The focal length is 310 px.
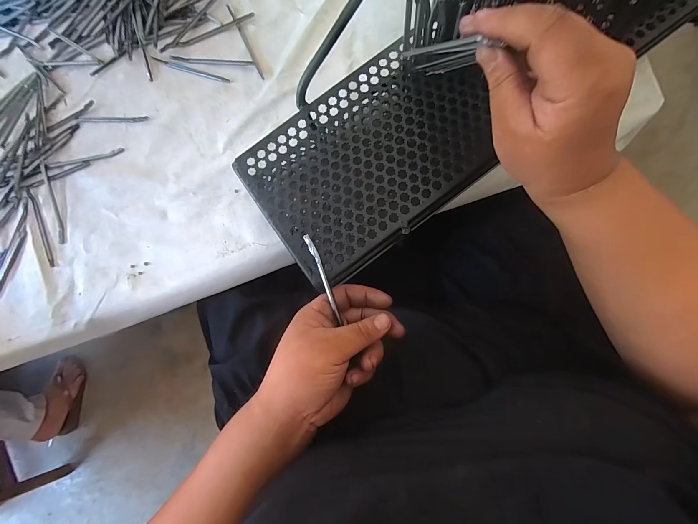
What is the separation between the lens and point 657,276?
0.20m

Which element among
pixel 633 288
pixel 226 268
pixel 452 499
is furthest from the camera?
pixel 226 268

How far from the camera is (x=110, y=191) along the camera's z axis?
42.0cm

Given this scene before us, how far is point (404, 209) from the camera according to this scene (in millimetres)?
270

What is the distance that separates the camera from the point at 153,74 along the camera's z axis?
0.42 metres

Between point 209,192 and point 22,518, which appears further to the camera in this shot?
point 22,518

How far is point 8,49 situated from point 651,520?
0.83 m

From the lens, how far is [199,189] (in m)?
0.40

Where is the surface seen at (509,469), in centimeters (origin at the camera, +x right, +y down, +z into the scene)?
(8.5, 10.9, 16.3)

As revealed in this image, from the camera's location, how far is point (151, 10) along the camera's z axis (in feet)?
1.34

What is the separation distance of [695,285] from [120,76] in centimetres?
64.4

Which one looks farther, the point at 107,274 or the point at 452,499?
the point at 107,274

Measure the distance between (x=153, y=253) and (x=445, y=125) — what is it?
389mm

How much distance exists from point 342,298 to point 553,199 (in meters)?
0.18

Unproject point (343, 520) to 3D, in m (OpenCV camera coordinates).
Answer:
(-0.003, 0.132, 0.157)

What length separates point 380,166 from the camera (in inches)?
10.93

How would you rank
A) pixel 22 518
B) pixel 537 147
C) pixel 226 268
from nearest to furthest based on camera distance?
1. pixel 537 147
2. pixel 226 268
3. pixel 22 518

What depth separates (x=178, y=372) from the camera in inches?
37.52

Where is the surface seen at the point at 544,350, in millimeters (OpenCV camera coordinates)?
(185, 83, 292)

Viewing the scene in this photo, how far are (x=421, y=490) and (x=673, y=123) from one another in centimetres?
114.2

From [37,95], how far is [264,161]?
1.382 feet

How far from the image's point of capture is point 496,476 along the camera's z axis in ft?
0.53
